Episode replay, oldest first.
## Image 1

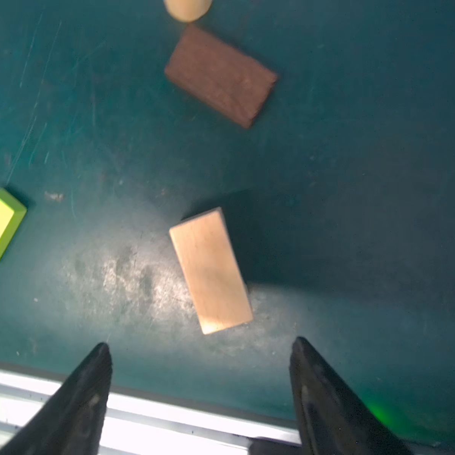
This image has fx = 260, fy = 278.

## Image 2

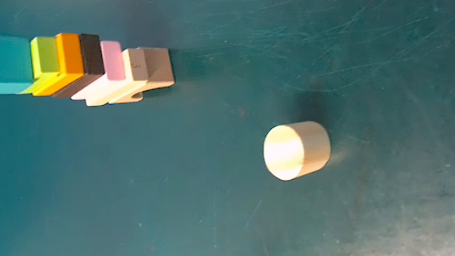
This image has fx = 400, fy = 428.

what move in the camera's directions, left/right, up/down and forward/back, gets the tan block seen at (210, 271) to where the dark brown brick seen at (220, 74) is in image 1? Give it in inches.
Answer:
Right by 0.2in / up by 4.1in / forward by 0.2in
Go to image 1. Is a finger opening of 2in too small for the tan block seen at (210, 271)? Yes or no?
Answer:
No
